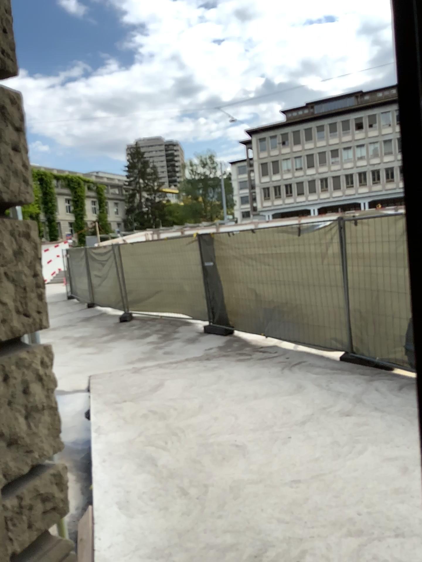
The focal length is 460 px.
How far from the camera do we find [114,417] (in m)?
4.63

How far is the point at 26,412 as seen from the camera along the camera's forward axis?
69.4 inches

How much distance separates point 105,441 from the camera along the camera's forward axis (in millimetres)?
3979

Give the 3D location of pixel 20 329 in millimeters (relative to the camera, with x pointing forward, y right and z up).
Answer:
(1762, -729, -190)

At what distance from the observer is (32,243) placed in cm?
182

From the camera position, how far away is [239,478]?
3004 mm

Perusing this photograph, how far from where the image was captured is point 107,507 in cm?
278

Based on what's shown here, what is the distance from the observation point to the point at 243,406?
14.8 feet

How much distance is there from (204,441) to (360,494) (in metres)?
1.38

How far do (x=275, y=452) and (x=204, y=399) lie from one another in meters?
1.53

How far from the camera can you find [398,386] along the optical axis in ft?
15.7

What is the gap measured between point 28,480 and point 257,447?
2064 mm

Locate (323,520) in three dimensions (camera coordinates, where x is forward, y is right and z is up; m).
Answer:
(2.44, 0.58, -1.27)

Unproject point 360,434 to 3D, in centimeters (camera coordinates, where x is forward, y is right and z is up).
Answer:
(356, 114, -119)

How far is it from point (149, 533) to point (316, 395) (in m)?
2.62

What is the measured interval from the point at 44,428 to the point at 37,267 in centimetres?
63

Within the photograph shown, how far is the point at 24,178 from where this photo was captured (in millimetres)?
1753
